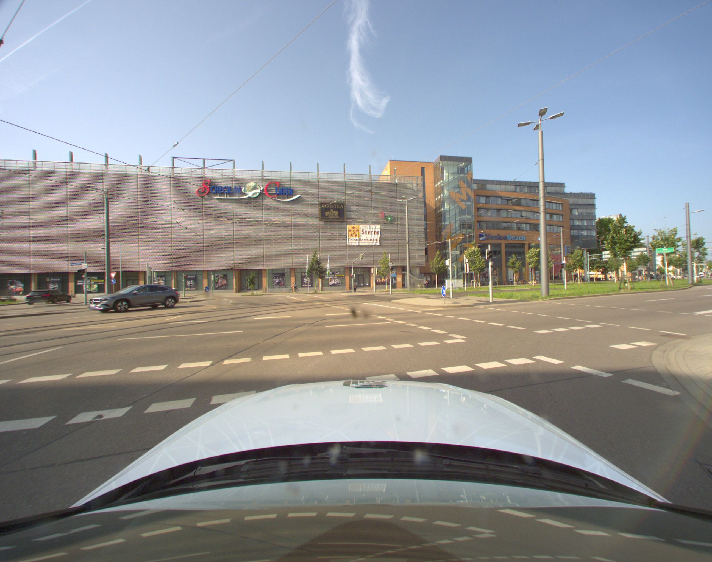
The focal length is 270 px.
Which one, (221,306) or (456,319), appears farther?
(221,306)

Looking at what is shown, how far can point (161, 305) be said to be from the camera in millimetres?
17523

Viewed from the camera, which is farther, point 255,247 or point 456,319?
point 255,247

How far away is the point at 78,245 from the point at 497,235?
84784 millimetres

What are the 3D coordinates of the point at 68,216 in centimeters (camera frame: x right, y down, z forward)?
(-5588, -1181, 5092)

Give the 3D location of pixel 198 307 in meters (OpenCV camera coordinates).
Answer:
(-10.99, 1.88, 18.04)

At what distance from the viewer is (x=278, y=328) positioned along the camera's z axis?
8431 mm

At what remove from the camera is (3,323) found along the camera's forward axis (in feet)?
38.3

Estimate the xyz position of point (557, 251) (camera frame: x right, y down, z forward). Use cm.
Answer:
(5348, -752, 7256)

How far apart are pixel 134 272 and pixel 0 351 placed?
182 feet

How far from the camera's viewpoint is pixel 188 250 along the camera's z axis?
48.9 metres

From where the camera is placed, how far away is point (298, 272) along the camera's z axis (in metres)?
52.5

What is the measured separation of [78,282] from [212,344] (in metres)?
60.9

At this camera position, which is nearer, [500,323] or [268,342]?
[268,342]

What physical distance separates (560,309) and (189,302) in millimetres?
26971

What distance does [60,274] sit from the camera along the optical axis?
46.0 m

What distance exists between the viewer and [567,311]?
11.4 meters

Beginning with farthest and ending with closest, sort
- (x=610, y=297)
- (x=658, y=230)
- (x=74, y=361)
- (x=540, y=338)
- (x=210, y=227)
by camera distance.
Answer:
(x=210, y=227)
(x=658, y=230)
(x=610, y=297)
(x=540, y=338)
(x=74, y=361)

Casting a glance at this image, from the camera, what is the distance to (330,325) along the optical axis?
28.9 feet

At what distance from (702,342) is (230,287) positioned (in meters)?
55.1

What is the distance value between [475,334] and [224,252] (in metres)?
51.7

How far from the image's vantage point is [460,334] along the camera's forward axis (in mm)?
7156

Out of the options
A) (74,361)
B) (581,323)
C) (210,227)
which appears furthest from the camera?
(210,227)
